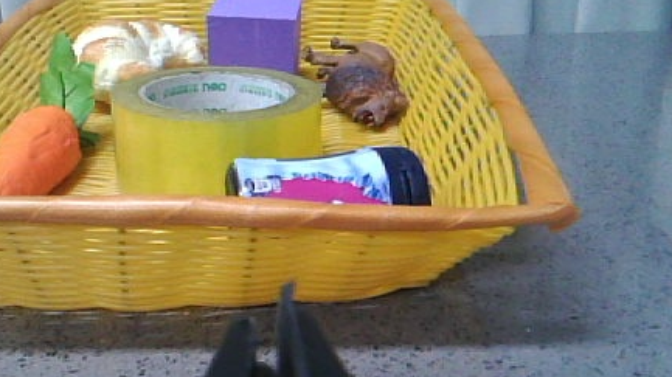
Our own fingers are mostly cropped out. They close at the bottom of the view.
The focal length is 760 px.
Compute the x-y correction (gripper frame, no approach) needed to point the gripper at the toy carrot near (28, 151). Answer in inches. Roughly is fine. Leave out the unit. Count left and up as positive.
[5, -2]
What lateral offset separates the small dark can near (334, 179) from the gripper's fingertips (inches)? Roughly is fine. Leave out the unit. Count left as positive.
-1
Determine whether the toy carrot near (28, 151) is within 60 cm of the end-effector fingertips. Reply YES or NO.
YES
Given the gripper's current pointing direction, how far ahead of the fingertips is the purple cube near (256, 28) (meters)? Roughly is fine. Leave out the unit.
0.41
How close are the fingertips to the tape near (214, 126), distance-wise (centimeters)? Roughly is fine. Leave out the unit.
24
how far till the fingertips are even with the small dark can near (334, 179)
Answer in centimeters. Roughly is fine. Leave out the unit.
19
